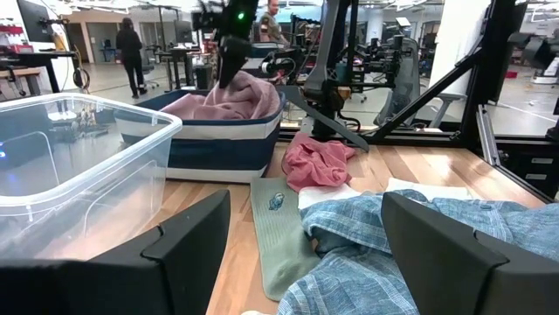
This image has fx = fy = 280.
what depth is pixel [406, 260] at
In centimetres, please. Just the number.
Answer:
8.7
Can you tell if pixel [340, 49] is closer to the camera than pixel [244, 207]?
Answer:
No
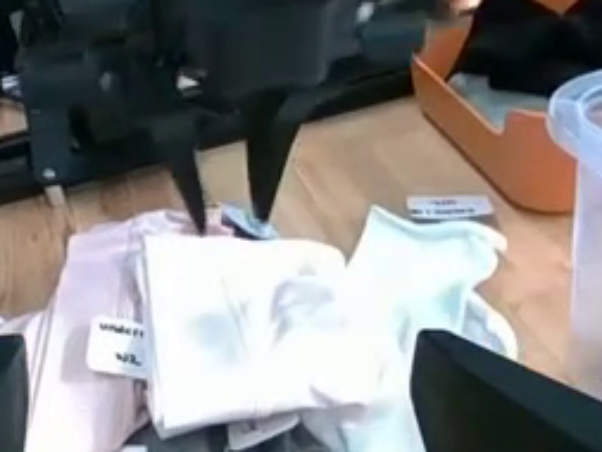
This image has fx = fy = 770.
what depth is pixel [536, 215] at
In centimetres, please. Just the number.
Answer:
51.4
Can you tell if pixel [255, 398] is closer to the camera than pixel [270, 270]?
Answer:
Yes
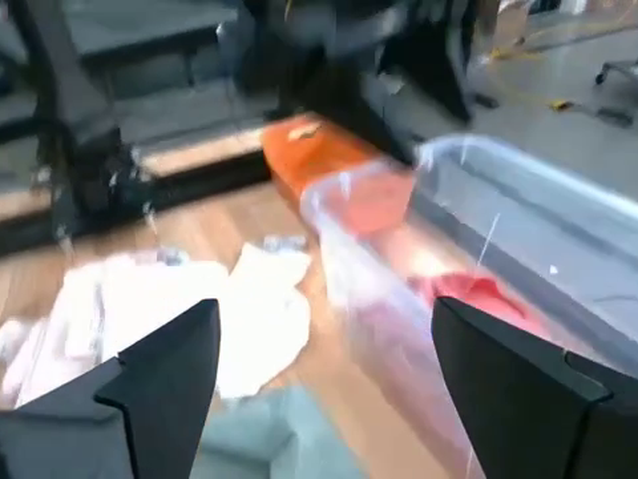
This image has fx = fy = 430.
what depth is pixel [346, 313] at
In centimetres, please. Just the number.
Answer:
40.0
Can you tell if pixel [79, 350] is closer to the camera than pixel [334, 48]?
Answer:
No
